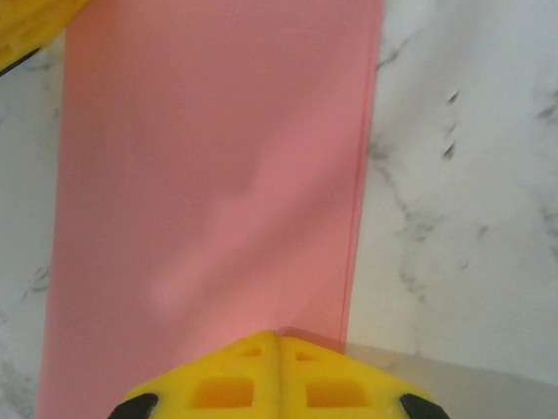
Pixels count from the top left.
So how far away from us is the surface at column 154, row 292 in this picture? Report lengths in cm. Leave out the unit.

9.1

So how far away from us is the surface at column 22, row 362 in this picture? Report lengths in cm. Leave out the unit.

11.6

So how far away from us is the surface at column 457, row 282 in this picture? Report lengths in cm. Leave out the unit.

6.4

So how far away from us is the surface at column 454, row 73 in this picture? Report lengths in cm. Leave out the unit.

6.1

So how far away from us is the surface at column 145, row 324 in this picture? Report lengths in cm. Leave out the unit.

9.3

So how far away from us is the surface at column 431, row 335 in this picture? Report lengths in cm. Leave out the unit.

6.6

